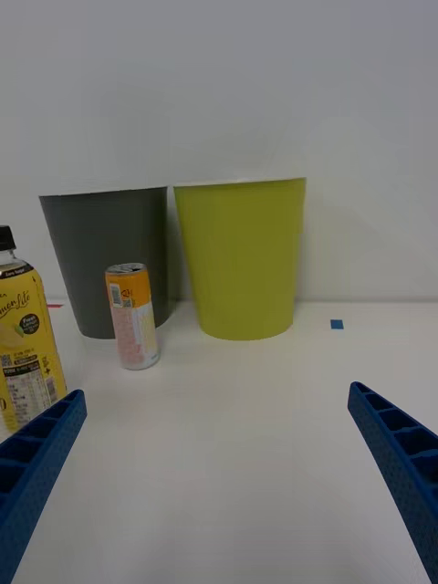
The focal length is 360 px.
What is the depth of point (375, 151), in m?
0.577
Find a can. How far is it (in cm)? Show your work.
Position in the image: (133, 316)
Endpoints: (124, 264), (141, 369)
Span in the image = √((141 − 124)² + (369 − 264)²) = 106 px
Physical span ≈ 14.0 cm
Distance from the camera = focal length × physical span ÷ span in the image = 360 × 14.0 ÷ 106 = 47.5 cm
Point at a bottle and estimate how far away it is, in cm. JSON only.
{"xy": [26, 347], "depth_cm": 34.0}
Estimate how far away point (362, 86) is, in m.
0.548
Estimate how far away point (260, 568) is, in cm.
22.8
